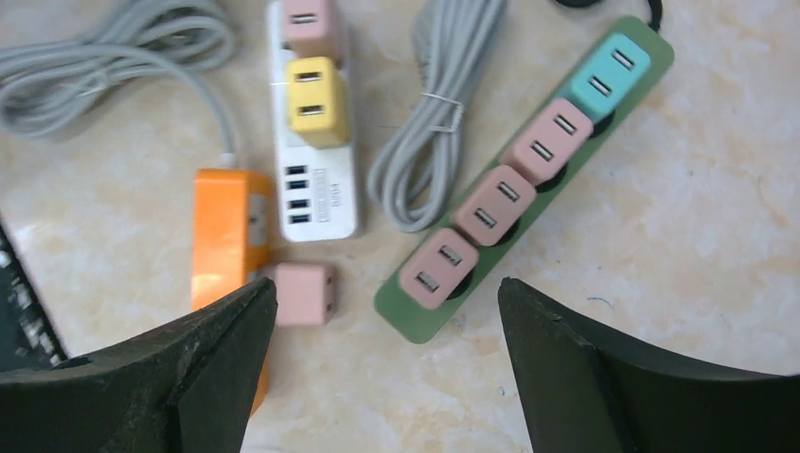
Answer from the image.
If every pixel's x is replaced by image width minus x, does the teal plug located at <612, 71> then sit to the right or left of the orange socket strip?
A) left
B) right
A
Suppose a detector swapped the horizontal pixel positions of the teal plug located at <612, 71> and the orange socket strip, with x growing rightward. Would the x-value it gives the teal plug located at <612, 71> be too large or too small?
A) too large
B) too small
B
